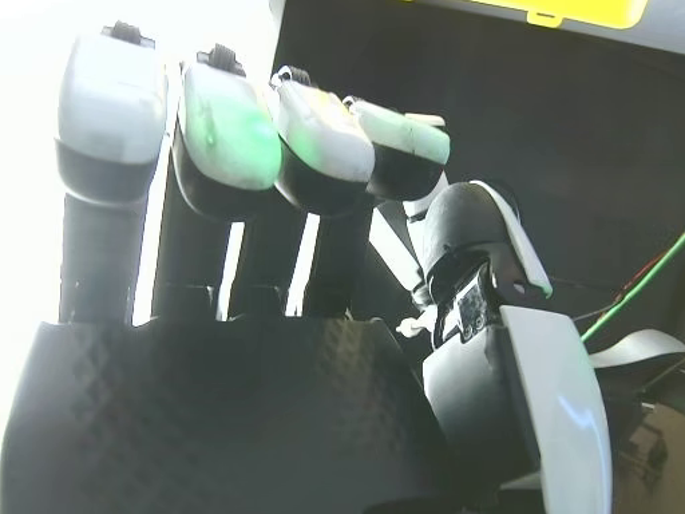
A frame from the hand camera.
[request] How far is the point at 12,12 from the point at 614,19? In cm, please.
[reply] Somewhere around 47.2 centimeters.
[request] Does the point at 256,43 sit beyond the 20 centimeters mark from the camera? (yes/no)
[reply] yes
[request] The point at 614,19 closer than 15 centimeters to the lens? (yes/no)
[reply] no
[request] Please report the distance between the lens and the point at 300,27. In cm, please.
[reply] Roughly 59.0 centimeters from the viewpoint.
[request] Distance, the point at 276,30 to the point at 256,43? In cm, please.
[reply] My estimate is 3.8 centimeters.
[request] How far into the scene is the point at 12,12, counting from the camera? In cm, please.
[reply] 33.1 centimeters.
